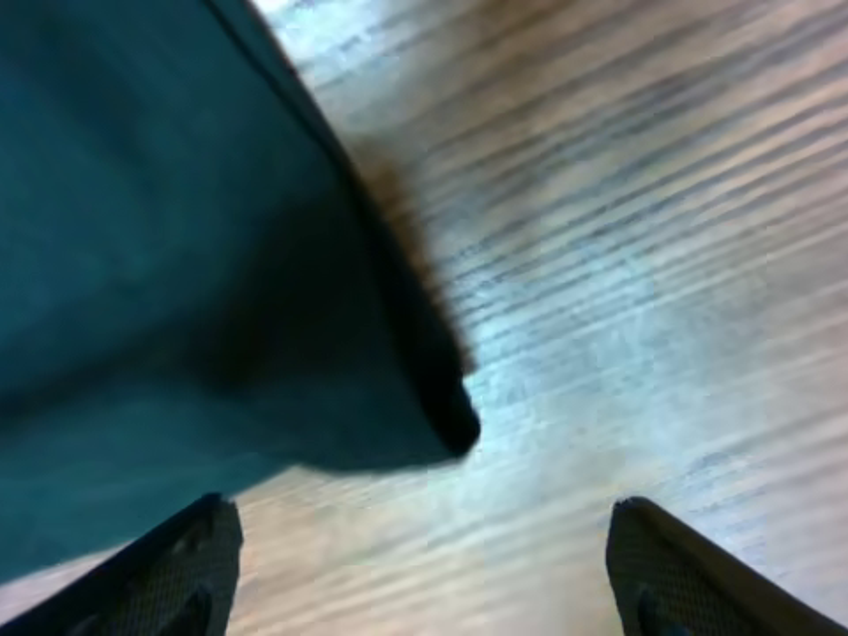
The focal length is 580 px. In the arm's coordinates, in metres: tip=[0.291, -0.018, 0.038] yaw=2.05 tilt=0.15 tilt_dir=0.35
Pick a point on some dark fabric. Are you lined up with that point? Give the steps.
Dark fabric: at (154, 333)
Where the gripper would land: (427, 353)
Offset right in the picture: about -0.064 m
Offset up in the picture: about 0.004 m
Picture right, in the arm's axes = (cos(yaw), sin(yaw)) = (cos(2.05), sin(2.05)) = (-0.461, 0.887)
Picture up, in the arm's axes = (-sin(yaw), cos(yaw)) = (-0.887, -0.461)
Move = offset right * picture right + offset up * picture up = -0.064 * (-0.461, 0.887) + 0.004 * (-0.887, -0.461) = (0.026, -0.059) m
Goal = tip + move = (0.291, -0.018) + (0.026, -0.059) = (0.317, -0.077) m
Length of the move = sqrt(0.026^2 + (-0.059)^2) = 0.064 m
Lined up (within 0.02 m)? 0.064 >= 0.02, so no
